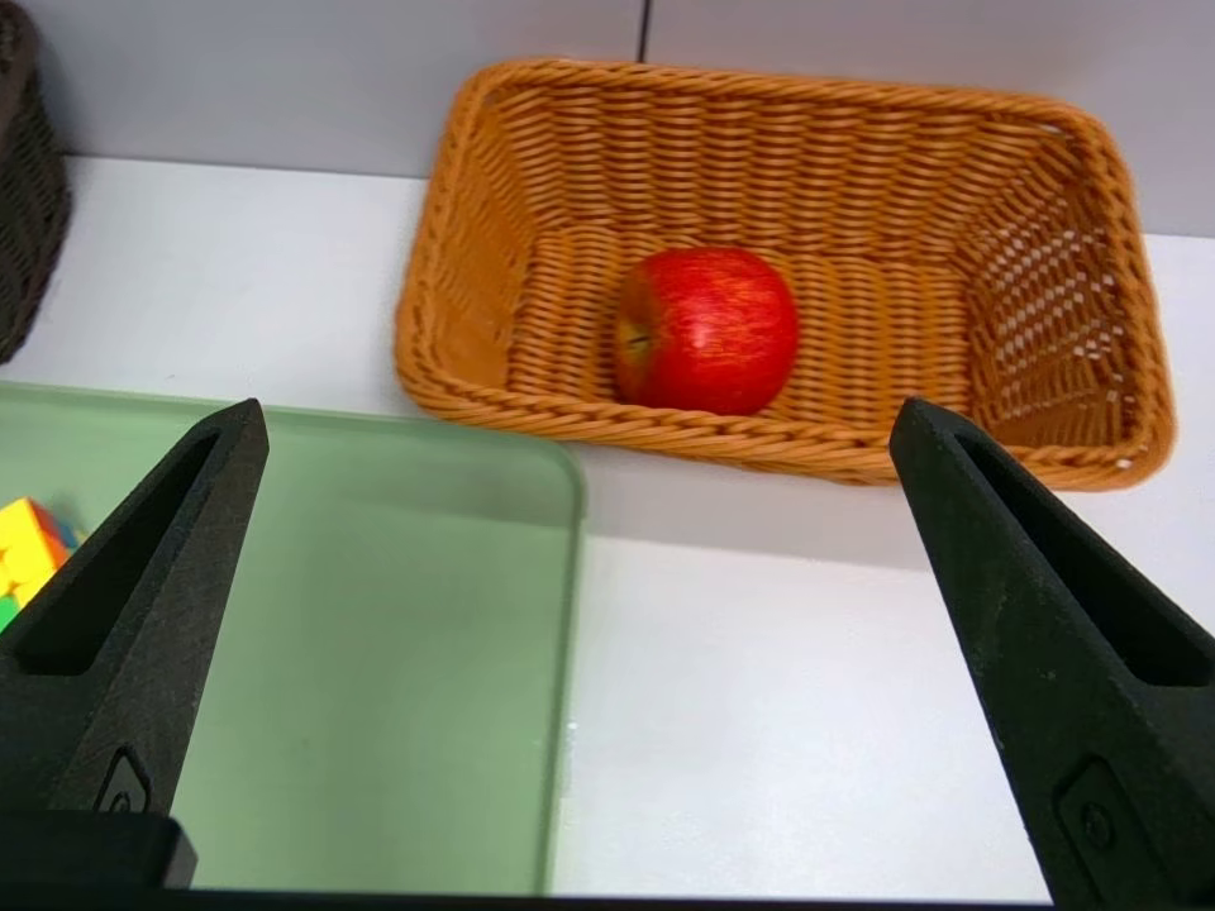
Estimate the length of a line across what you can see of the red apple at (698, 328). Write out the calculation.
Physical size ≈ 7.7 cm
Edge pixels: (616, 319), (798, 339)
Size in the image = √((798 - 616)² + (339 - 319)²) = 183 px
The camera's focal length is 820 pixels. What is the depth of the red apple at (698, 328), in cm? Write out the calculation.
Depth = focal length · physical size / size in the image = 820 · 7.7 / 183 = 34.5 cm
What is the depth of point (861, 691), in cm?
34.8
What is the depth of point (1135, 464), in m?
0.291
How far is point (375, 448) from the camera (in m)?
0.408
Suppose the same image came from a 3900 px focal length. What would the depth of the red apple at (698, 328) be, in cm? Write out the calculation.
Depth = focal length · physical size / size in the image = 3900 · 7.7 / 183 = 164.1 cm
